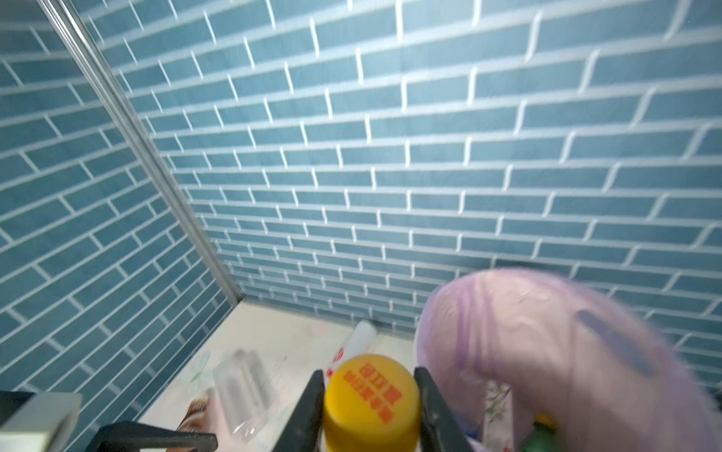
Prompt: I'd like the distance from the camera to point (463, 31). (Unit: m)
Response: 0.304

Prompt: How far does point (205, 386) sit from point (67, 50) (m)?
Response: 0.713

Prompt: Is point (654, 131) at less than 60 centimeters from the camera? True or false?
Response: true

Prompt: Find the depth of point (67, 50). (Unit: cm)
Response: 47.1

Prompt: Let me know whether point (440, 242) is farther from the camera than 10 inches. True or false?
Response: true

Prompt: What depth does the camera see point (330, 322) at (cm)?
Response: 74.4

